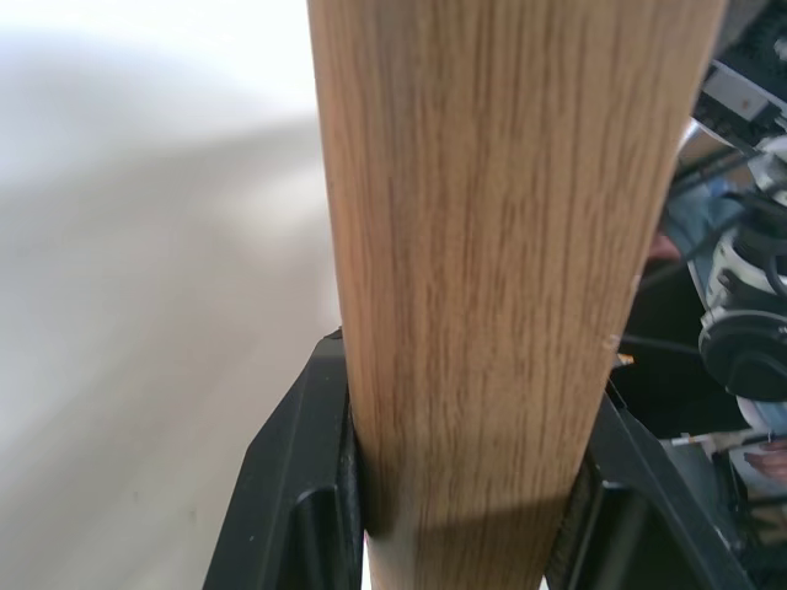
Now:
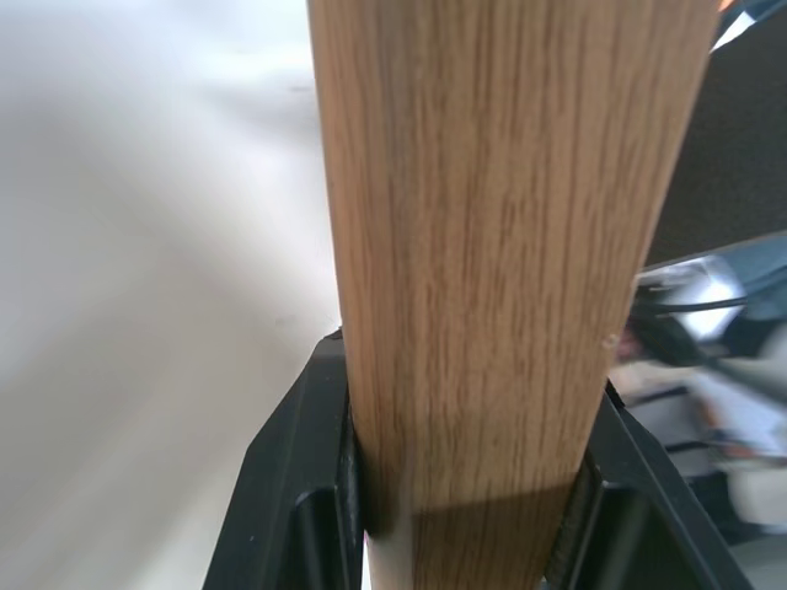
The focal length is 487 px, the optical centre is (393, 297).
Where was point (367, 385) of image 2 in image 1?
on the gripper
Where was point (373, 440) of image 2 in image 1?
on the gripper
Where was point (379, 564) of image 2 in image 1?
on the gripper
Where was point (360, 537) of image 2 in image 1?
on the gripper
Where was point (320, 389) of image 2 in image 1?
on the gripper
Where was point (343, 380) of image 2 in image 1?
on the gripper
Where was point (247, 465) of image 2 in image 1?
on the gripper
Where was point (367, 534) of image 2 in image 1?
on the gripper
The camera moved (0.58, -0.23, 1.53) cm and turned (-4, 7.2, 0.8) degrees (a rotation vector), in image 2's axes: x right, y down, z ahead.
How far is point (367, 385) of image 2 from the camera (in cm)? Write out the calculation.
Match in image 1: it moves with the camera, so can't triangulate
Depth: about 5.5 cm
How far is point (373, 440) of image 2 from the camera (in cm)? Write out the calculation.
Match in image 1: it moves with the camera, so can't triangulate
Depth: about 5.8 cm
